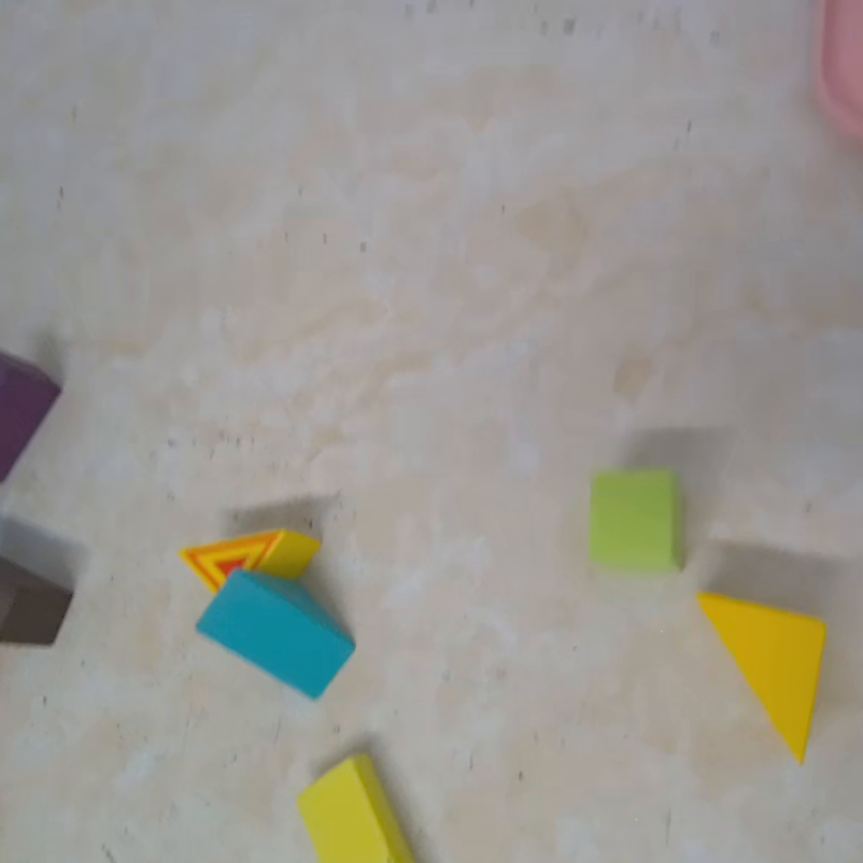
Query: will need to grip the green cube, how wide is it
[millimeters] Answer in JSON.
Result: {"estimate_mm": 32}
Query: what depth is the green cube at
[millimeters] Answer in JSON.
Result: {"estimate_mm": 248}
